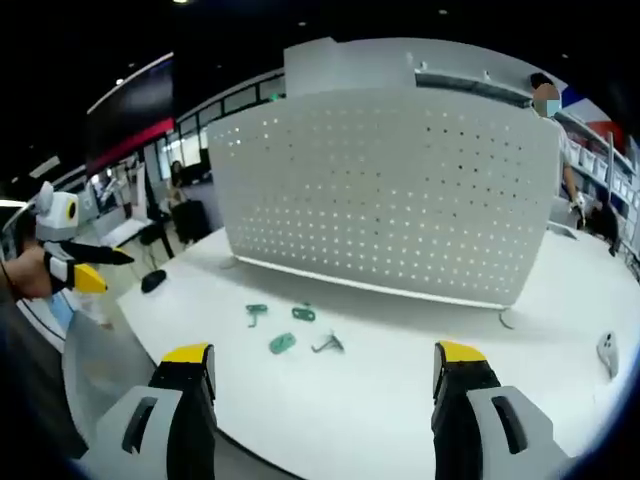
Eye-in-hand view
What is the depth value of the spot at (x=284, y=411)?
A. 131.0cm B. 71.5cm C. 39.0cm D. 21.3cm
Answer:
D
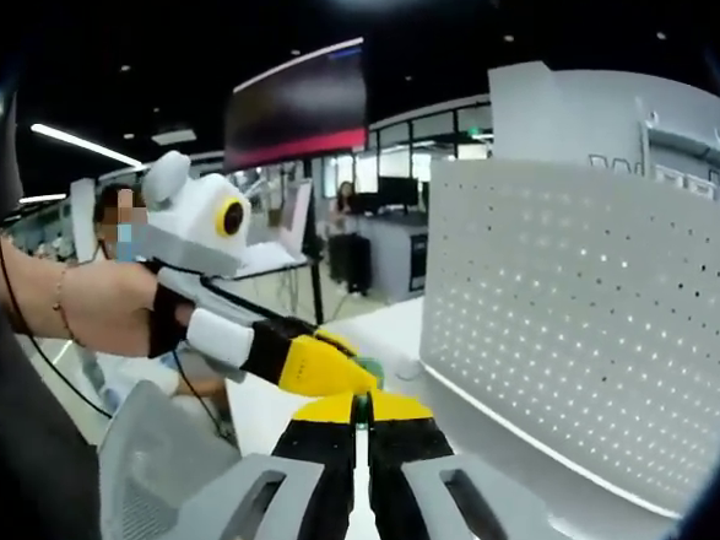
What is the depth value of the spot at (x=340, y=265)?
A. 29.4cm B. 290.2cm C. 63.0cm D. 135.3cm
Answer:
B
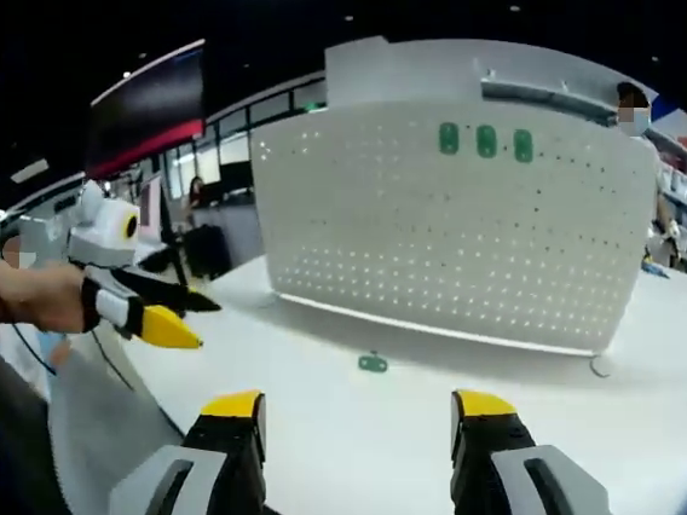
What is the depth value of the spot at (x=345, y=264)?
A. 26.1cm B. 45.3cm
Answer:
B
